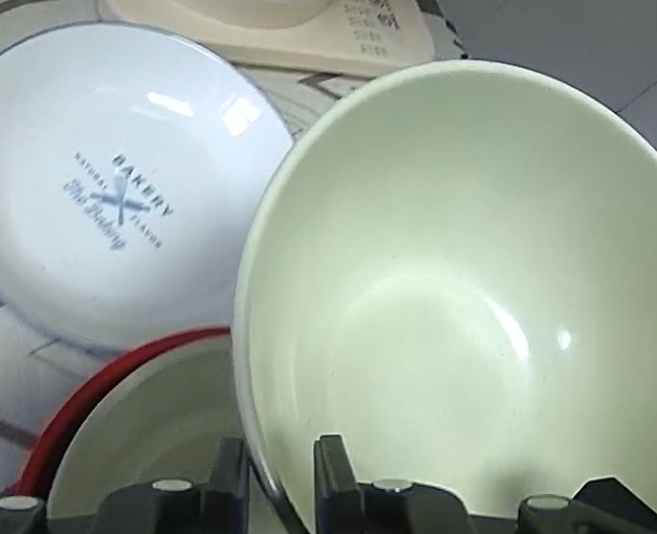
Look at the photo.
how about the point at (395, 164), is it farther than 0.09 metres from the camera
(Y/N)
Y
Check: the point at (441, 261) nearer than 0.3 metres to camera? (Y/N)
Y
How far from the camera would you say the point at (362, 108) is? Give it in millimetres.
166 millimetres, roughly.
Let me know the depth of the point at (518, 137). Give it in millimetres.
Looks like 194 millimetres.
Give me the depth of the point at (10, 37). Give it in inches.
12.9 inches or so.
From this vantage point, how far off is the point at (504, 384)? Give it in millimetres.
I'd say 216 millimetres.
